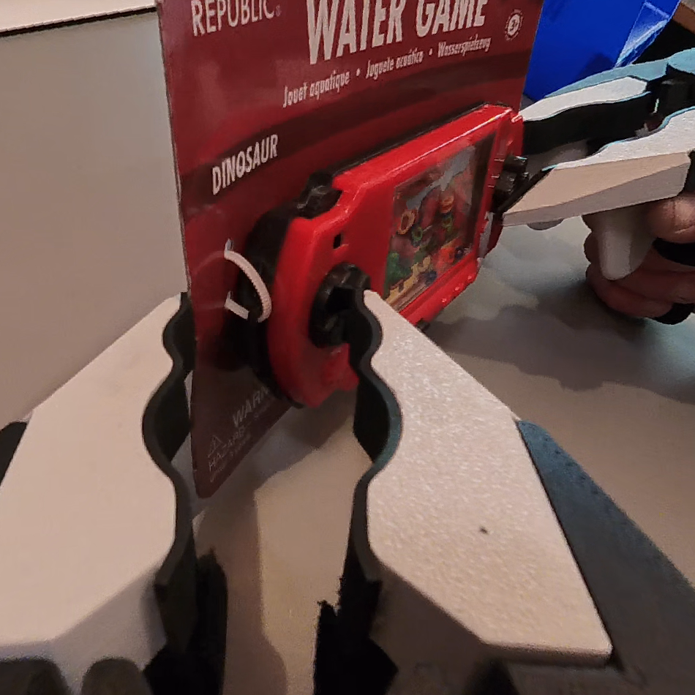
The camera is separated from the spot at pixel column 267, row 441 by 201 mm.
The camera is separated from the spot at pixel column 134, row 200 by 242 mm.
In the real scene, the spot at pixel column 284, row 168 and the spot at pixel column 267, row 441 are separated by 97 mm, point to point.
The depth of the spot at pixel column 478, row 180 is 208 mm.
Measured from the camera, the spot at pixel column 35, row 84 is 259 mm away.
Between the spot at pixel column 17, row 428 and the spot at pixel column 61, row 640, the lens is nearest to the spot at pixel column 61, row 640.
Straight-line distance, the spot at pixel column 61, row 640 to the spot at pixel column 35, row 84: 278 mm.
